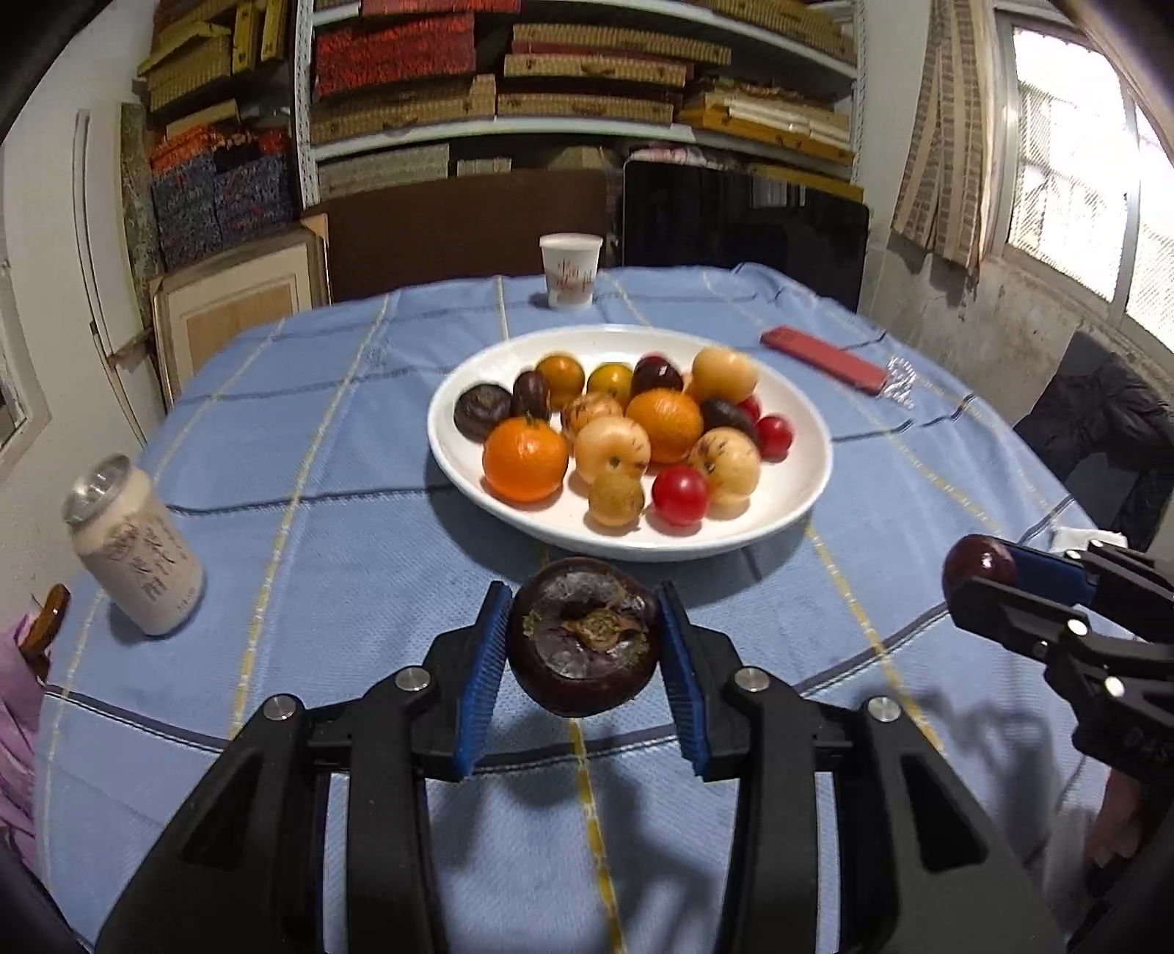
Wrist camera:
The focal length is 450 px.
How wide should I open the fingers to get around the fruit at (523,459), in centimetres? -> 4.4cm
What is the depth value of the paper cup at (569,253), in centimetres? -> 45.5cm
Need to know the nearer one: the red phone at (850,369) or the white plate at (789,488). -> The white plate
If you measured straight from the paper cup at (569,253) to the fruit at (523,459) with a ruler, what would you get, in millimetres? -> 335mm
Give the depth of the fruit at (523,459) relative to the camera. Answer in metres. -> 0.225m
